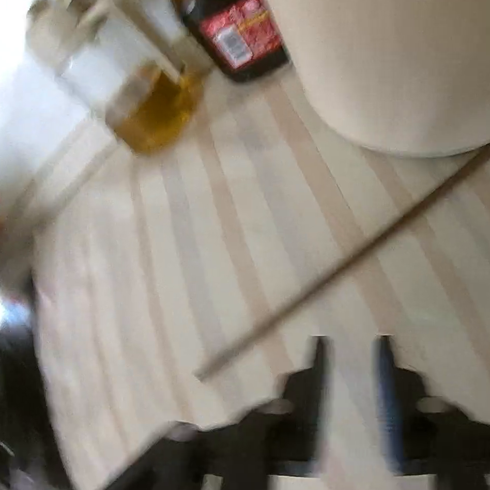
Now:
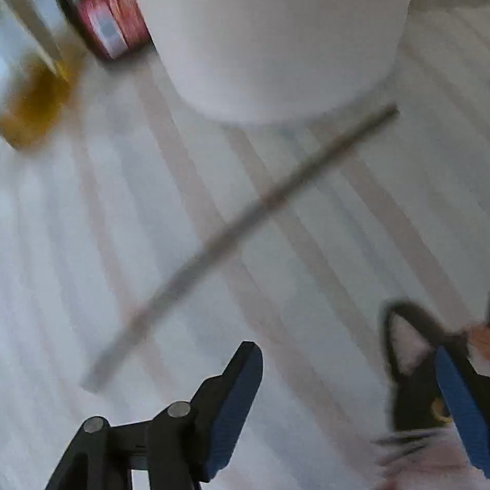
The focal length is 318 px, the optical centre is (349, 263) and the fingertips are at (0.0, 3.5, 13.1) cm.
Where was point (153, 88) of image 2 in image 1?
[289, 108]
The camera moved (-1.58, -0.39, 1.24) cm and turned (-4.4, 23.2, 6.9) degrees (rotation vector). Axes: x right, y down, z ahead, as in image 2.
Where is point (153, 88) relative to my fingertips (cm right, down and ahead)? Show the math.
Match in image 1: (289, 108)
Lens distortion: too large to triangulate
Estimated depth ≈ 16.7 cm
Right of the camera ≈ -13.8 cm
Down from the camera ≈ -12.4 cm
Offset = (right, down, depth) - fingertips = (-13.8, -12.4, 16.7) - (0.0, 3.5, 13.1) = (-13.8, -15.9, 3.6) cm
Between the fingers? no
